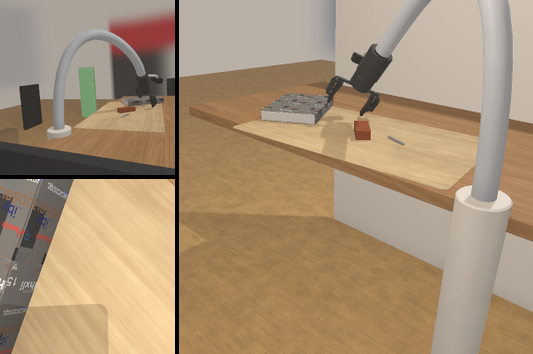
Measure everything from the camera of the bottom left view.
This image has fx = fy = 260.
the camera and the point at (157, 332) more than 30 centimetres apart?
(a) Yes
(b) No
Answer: b
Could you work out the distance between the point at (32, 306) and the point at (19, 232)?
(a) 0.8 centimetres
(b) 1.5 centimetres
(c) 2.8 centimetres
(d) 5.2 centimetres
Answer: d
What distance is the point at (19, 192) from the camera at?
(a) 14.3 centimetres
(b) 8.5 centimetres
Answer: a
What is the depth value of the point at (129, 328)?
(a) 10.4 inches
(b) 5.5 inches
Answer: b
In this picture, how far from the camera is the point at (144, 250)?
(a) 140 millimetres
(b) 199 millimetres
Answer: a
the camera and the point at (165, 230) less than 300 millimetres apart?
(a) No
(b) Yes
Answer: b
